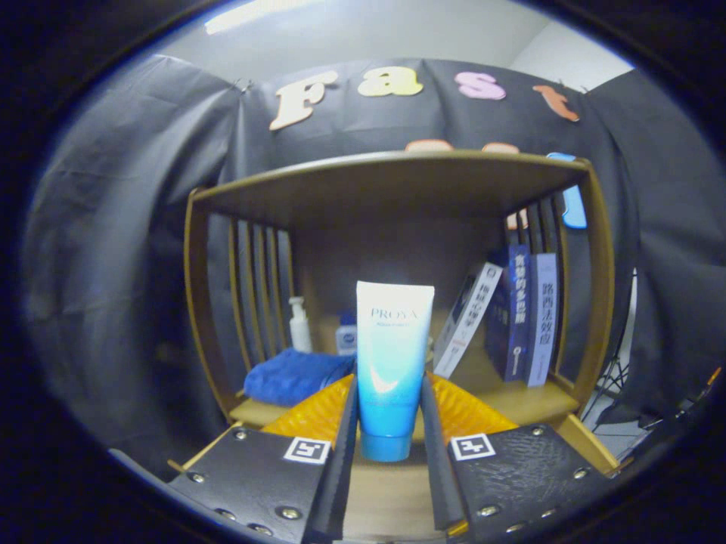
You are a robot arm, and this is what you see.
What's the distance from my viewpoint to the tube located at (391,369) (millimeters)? 112 millimeters.
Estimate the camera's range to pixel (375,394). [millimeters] 110 millimeters.
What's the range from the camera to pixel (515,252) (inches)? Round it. 13 inches.
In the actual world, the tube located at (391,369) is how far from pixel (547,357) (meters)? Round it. 0.34 meters.
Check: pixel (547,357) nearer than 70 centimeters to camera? Yes.
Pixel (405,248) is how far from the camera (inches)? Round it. 23 inches.
